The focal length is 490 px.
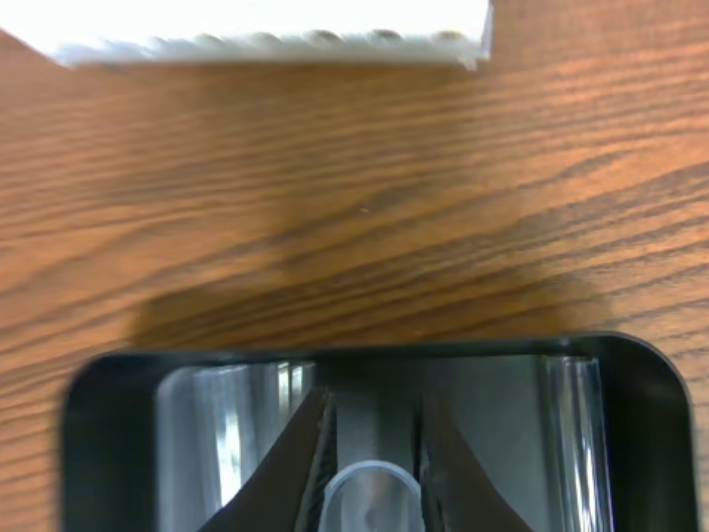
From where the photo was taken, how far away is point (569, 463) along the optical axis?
0.165m

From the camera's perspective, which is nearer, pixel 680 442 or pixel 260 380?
pixel 680 442

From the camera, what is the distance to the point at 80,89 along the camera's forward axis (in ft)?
0.706

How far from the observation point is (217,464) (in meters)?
0.183

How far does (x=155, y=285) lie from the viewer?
199 mm

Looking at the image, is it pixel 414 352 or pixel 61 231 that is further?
pixel 61 231

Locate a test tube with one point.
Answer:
[375,500]

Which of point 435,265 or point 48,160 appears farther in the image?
point 48,160

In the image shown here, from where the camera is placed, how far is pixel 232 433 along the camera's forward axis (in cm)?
18.3

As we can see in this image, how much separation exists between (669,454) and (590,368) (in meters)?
0.037

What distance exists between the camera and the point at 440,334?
17.6 cm

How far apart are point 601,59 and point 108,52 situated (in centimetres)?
19.7

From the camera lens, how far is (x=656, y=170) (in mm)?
174

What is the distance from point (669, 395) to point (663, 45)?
0.132 meters

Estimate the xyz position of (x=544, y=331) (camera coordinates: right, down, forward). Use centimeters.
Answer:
(6.9, 2.4, 17.2)

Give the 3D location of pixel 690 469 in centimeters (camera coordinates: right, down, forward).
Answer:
(9.0, 5.5, 12.5)

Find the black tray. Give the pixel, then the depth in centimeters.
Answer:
(98, 399), 16.1 centimeters

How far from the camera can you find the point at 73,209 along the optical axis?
0.210m

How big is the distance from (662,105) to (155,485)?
23.7 cm
